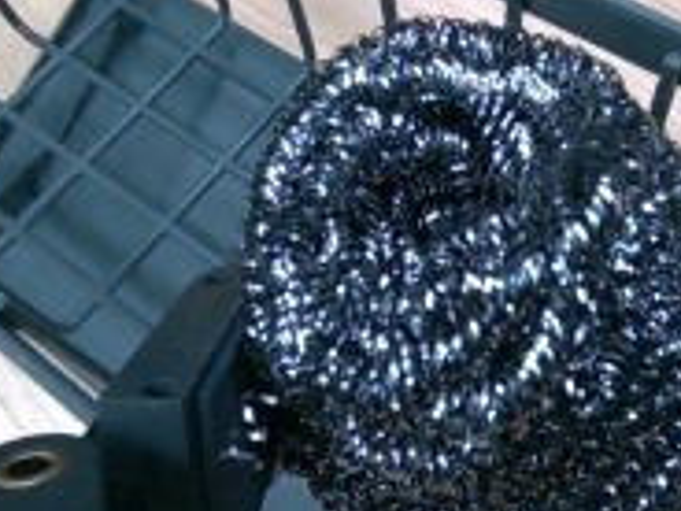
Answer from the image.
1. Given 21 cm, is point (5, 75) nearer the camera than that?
no
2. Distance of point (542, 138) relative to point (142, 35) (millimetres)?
Around 171 mm.
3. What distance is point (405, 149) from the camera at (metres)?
Approximately 0.083 m.
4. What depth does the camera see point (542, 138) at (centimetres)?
It's roughly 8.0 cm from the lens.
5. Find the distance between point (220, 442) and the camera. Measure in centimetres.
7.7 cm.
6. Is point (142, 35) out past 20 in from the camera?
no
